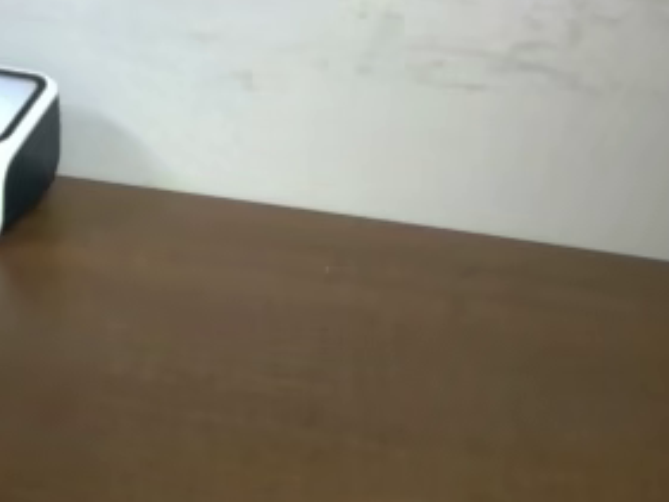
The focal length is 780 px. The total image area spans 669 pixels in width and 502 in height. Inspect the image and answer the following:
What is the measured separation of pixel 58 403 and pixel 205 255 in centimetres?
18.8

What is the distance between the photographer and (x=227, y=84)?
58.8 centimetres

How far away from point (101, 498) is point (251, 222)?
1.011 ft

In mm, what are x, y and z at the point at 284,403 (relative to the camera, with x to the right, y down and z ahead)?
(-26, 79, 398)

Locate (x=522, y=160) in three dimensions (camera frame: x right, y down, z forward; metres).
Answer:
(0.140, -0.068, 0.607)

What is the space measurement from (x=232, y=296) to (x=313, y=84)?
0.187m

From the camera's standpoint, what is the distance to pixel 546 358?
48.1cm

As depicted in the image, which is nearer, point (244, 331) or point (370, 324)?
point (244, 331)

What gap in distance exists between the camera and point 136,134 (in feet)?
1.994

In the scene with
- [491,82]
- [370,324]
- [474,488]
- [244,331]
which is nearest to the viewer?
[474,488]

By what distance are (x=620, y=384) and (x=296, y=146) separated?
29.0 centimetres

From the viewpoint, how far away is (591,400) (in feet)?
1.462

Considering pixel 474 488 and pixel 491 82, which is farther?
pixel 491 82

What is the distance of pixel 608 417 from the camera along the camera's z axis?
43.3cm

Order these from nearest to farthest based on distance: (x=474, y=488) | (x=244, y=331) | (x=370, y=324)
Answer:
(x=474, y=488) < (x=244, y=331) < (x=370, y=324)

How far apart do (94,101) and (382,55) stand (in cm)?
22.4

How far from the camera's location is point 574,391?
45.0 cm

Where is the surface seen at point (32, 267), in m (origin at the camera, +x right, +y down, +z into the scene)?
(-0.197, 0.010, 0.484)

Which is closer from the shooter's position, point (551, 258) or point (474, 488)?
point (474, 488)

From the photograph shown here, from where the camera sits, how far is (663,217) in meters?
0.622

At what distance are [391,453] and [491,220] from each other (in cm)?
29.6

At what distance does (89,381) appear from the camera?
0.388 metres

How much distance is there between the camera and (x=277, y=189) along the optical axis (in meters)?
0.624
